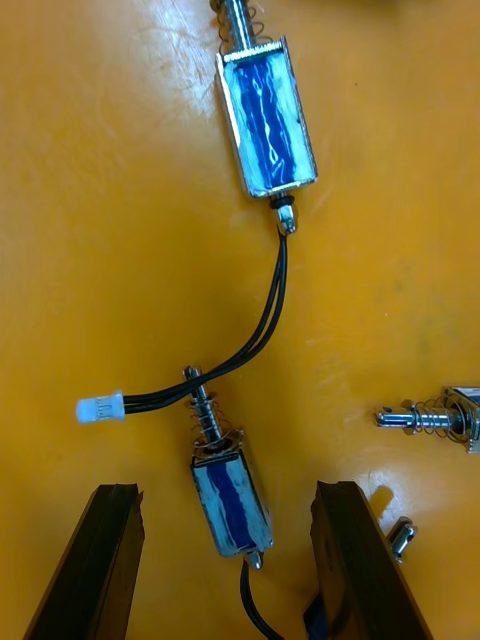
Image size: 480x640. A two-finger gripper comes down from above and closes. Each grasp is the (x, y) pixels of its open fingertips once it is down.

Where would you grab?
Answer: [[192, 294], [262, 387]]

